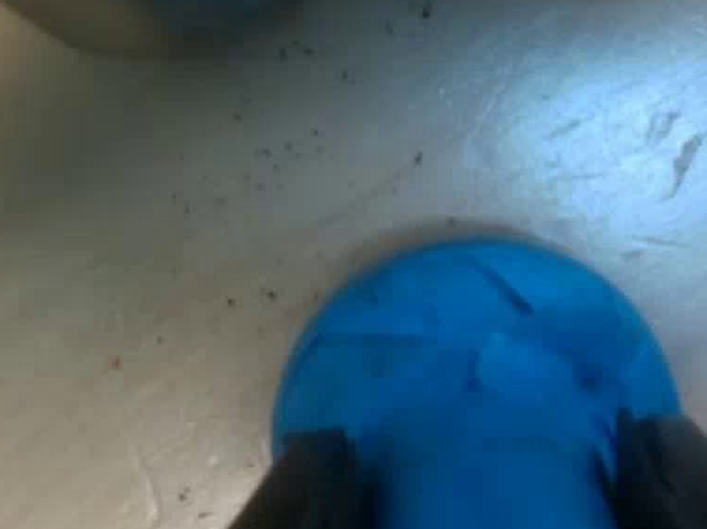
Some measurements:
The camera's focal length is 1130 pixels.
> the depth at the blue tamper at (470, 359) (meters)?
about 0.116 m
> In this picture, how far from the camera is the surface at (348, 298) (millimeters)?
about 132 mm
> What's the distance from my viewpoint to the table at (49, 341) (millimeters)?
about 145 mm
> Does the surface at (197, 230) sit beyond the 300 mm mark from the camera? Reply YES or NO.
NO
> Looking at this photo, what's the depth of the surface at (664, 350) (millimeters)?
about 144 mm
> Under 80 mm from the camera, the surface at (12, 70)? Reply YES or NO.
NO
